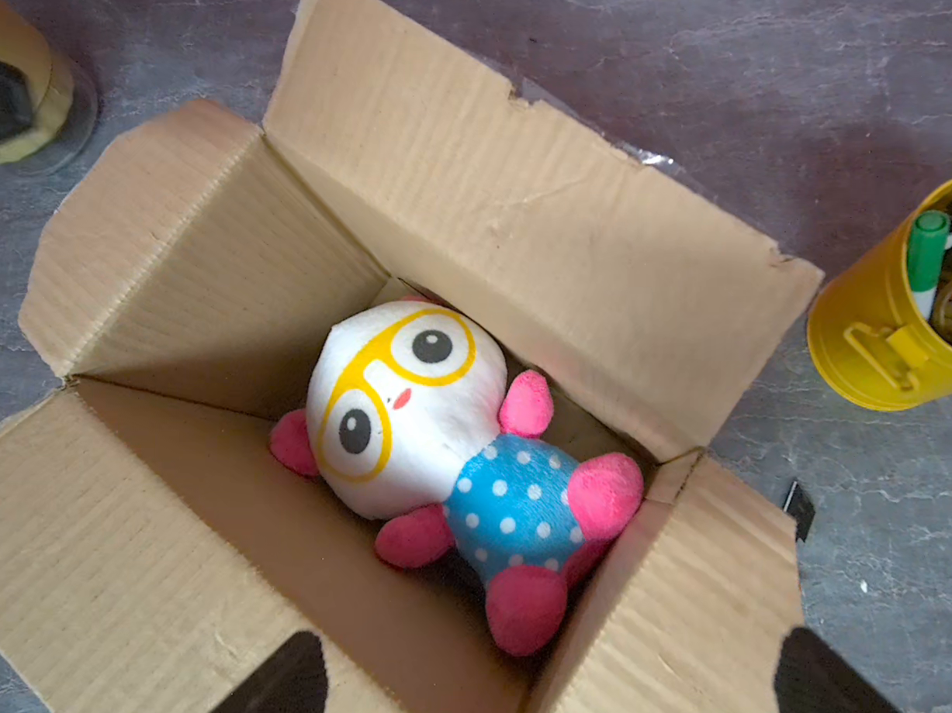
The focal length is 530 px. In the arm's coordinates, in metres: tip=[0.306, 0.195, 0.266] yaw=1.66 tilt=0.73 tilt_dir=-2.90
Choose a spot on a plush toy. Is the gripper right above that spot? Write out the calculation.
Plush toy: at (415, 432)
Where the gripper would land: (586, 563)
Gap right in the picture ≈ -0.087 m
Gap up in the picture ≈ 0.063 m
Picture right, in the arm's axes = (cos(yaw), sin(yaw)) = (cos(1.66), sin(1.66)) = (-0.089, 0.996)
Picture up, in the arm's axes = (-sin(yaw), cos(yaw)) = (-0.996, -0.089)
Move = gap right × picture right + gap up × picture up = -0.087 × (-0.089, 0.996) + 0.063 × (-0.996, -0.089) = (-0.055, -0.092) m
Goal = tip + move = (0.306, 0.195) + (-0.055, -0.092) = (0.251, 0.103) m
Length of the move = √((-0.055)² + (-0.092)²) = 0.107 m
Lined up (within 0.02 m)? 0.107 ≥ 0.02, so no
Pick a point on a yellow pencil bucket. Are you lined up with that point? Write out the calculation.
Yellow pencil bucket: at (886, 362)
Where the gripper would land: (586, 563)
Gap right in the picture ≈ 0.160 m
Gap up in the picture ≈ 0.094 m
Picture right, in the arm's axes = (cos(yaw), sin(yaw)) = (cos(1.66), sin(1.66)) = (-0.089, 0.996)
Picture up, in the arm's axes = (-sin(yaw), cos(yaw)) = (-0.996, -0.089)
Move = gap right × picture right + gap up × picture up = 0.160 × (-0.089, 0.996) + 0.094 × (-0.996, -0.089) = (-0.108, 0.151) m
Goal = tip + move = (0.306, 0.195) + (-0.108, 0.151) = (0.198, 0.346) m
Length of the move = √((-0.108)² + 0.151²) = 0.186 m
Lined up (within 0.02 m)? 0.186 ≥ 0.02, so no
